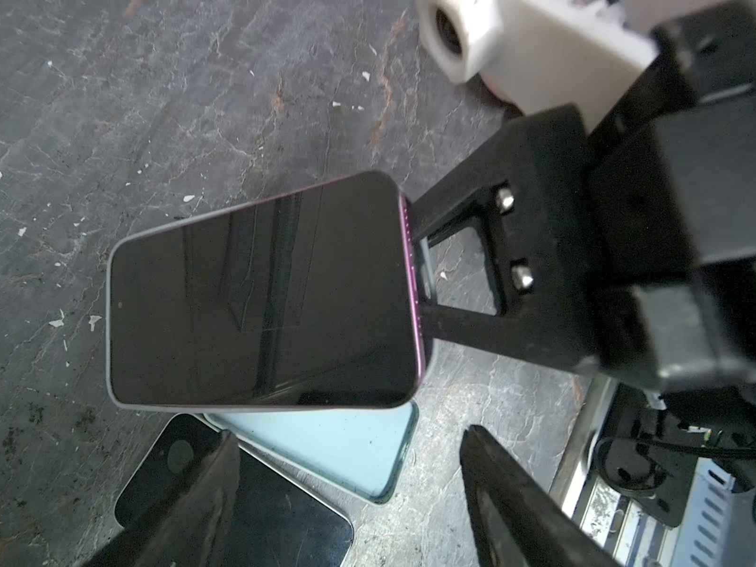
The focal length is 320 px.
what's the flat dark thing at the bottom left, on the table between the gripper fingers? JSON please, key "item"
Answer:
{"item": "black phone-like device"}
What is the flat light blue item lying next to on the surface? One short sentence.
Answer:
It's lying next to a black phone-like device.
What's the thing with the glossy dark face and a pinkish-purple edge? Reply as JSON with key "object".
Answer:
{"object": "smartphone"}
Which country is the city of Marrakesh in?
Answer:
Morocco
The purple-edged phone located at (261, 294): left or right of the hand? Answer in JSON.
Answer:
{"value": "left"}
